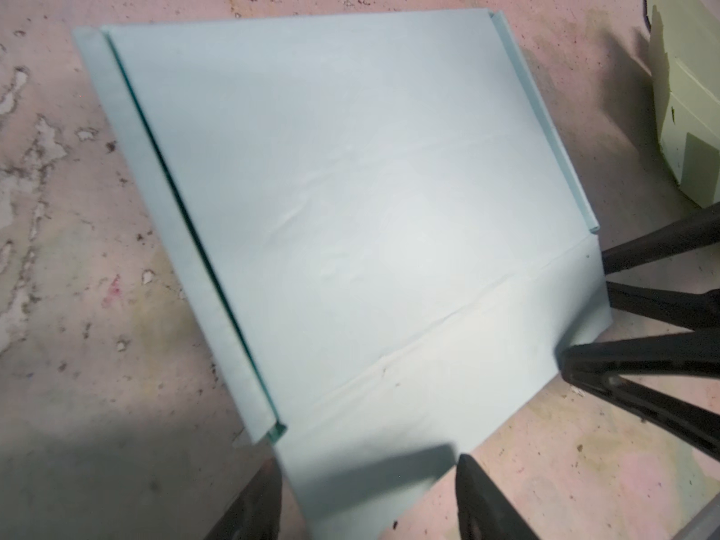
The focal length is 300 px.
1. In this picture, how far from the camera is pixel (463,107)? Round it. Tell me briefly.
It's roughly 5 inches from the lens.
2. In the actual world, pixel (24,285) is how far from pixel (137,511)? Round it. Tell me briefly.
approx 3 inches
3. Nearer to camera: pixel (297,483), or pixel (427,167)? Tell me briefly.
Should be pixel (297,483).
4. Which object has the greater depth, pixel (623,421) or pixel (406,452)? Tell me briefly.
Pixel (623,421), it's more distant.
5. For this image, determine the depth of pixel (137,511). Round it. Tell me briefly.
It's roughly 3 inches from the lens.
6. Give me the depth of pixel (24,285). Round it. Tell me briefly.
4 inches.
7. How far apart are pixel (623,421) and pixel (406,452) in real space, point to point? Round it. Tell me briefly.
It comes to 6 inches.
